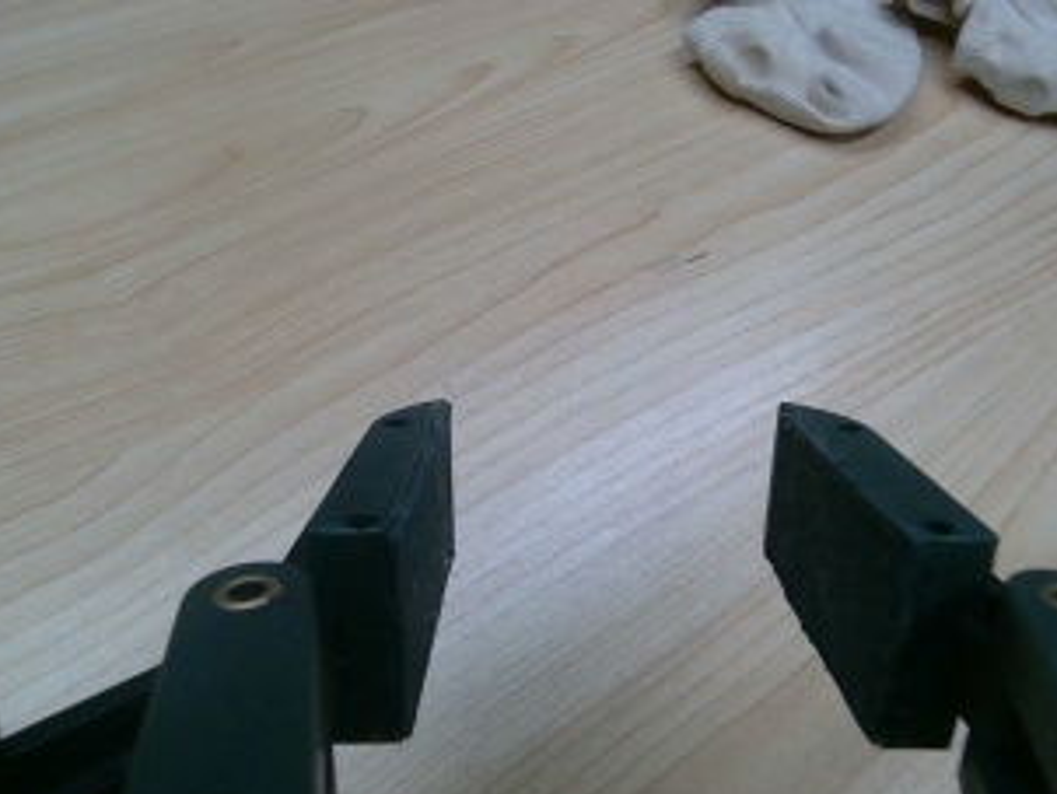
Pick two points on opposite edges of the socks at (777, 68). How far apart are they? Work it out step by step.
Actual size ≈ 7.1 cm
Endpoints: (701, 68), (918, 68)
Size in the image = 918 - 701 = 217 px
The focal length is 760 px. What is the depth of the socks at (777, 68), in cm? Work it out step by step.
Depth = focal length * actual size / size in the image = 760 * 7.1 / 217 = 24.9 cm
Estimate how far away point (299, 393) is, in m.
0.182
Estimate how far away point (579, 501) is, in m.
0.167
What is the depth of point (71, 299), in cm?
19.7
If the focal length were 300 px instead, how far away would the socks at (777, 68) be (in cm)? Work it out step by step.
Depth = focal length * actual size / size in the image = 300 * 7.1 / 217 = 9.8 cm
